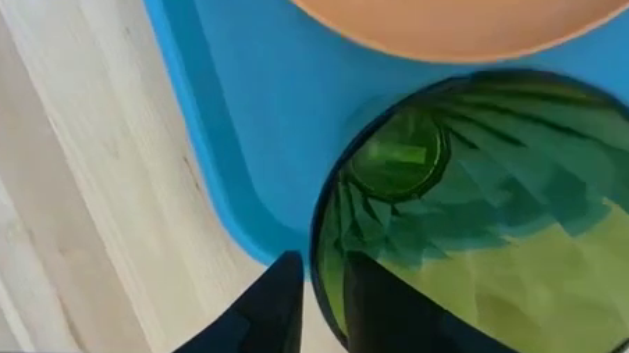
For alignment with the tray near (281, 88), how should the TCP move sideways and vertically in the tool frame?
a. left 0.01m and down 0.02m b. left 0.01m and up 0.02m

b

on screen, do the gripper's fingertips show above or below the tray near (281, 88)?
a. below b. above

a

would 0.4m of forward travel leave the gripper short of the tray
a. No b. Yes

a

